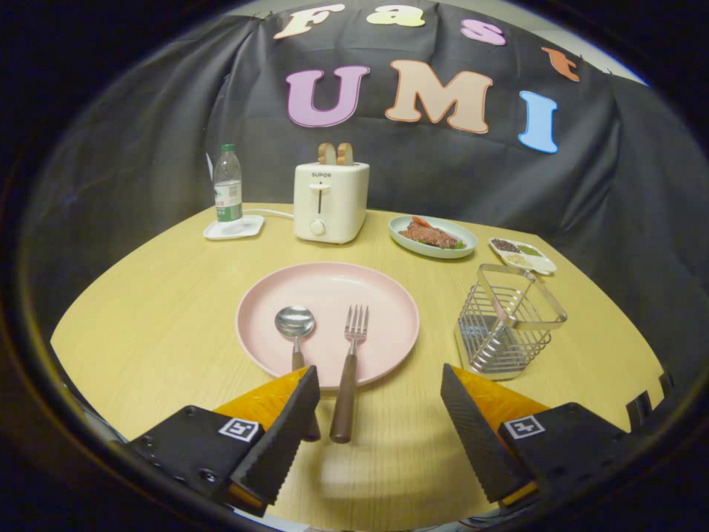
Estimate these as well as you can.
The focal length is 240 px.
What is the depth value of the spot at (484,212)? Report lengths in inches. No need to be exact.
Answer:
29 inches.
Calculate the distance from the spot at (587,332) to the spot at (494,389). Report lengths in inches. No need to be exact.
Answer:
14 inches.
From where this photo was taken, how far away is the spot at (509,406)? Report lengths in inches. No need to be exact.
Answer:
3 inches.
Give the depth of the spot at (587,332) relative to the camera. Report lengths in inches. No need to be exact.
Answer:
9 inches.
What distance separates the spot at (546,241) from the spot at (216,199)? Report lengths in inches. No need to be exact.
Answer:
43 inches.
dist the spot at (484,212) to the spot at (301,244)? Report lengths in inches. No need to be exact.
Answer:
25 inches.
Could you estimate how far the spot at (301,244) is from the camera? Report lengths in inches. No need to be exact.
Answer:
18 inches.
